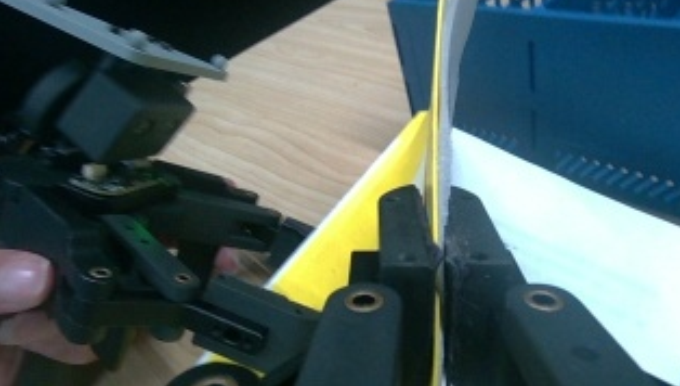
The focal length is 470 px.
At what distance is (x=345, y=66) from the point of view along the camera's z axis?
41.3cm

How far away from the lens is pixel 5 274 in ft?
0.541

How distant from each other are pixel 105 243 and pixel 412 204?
0.115 meters

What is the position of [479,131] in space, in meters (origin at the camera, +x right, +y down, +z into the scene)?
(0.078, -0.034, 0.255)

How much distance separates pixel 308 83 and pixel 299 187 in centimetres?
14.1

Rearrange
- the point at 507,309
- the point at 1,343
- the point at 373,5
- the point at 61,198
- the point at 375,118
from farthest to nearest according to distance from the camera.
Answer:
the point at 373,5, the point at 375,118, the point at 1,343, the point at 61,198, the point at 507,309

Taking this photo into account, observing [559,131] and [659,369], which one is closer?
[659,369]

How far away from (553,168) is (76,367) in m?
0.239

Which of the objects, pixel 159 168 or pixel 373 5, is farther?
pixel 373 5

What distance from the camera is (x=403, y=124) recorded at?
1.035ft

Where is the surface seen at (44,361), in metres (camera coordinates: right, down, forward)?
(-0.121, 0.070, 0.205)

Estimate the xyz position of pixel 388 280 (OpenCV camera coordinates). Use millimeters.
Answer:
(8, 14, 77)

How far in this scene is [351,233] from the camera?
0.196 meters

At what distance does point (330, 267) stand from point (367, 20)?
35.7cm

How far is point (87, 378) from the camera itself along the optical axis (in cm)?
22.1

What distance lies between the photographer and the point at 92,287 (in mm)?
147

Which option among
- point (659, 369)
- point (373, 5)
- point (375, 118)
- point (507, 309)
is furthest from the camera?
point (373, 5)

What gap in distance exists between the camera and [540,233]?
0.623 feet

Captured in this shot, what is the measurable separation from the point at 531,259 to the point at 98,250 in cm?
15.9

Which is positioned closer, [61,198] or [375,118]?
[61,198]

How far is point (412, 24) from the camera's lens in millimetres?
243

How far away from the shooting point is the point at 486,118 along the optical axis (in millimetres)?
245

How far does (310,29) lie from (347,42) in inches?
2.86
